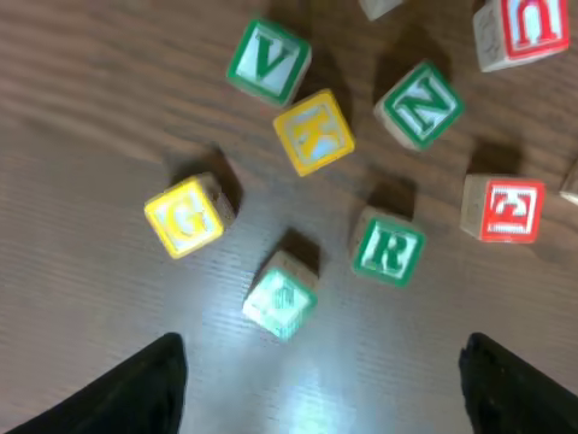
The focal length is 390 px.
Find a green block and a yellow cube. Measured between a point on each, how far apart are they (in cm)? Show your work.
Green block: at (273, 54), depth ≈ 17.7 cm
Yellow cube: at (311, 127), depth ≈ 18.3 cm
Difference across the image ≈ 3.6 cm
Depth difference = 18.3 − 17.7 = 0.6 cm
Straight-line distance = √(difference across the image² + depth difference²) = √(3.6² + 0.6²) = 3.6 cm
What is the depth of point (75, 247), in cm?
22.4
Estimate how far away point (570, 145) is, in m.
0.216
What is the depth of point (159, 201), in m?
0.189
